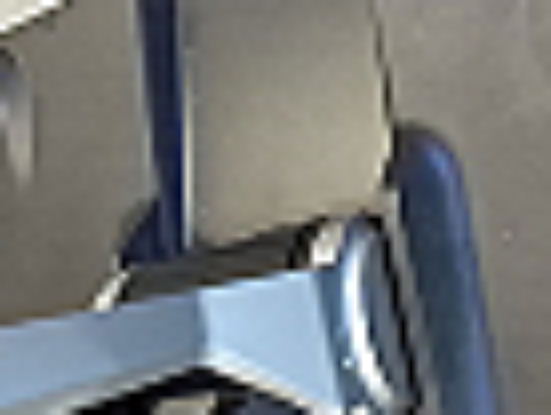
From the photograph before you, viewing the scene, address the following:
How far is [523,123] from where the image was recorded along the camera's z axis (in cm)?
40.5

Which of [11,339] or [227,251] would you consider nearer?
[11,339]

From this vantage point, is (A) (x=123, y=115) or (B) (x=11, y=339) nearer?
(B) (x=11, y=339)

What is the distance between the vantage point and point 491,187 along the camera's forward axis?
40.8 cm

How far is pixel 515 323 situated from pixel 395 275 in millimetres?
73

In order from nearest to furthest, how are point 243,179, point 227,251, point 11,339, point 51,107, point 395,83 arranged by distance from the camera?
point 11,339 < point 227,251 < point 395,83 < point 243,179 < point 51,107

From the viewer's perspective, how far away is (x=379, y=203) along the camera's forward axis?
406 mm

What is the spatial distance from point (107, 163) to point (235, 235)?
0.385 feet

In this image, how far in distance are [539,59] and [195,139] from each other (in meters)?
0.284

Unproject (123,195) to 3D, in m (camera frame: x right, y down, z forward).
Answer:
(-0.111, -0.008, 0.576)

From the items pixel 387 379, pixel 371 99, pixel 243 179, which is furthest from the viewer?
pixel 243 179

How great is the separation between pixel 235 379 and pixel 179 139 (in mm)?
283

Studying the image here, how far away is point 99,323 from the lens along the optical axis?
25.9 cm

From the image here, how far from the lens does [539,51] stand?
407 millimetres

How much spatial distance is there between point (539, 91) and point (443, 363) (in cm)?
16.7

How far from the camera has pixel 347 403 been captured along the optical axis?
1.146ft

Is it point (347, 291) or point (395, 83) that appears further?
point (395, 83)

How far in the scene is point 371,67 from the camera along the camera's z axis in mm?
511

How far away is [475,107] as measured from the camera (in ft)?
1.386

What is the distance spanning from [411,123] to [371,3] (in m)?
0.123

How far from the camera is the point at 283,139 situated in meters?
0.547

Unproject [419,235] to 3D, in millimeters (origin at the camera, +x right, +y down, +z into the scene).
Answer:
(83, 16, 409)

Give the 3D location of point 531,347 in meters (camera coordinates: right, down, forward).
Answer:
(0.141, 0.078, 0.381)
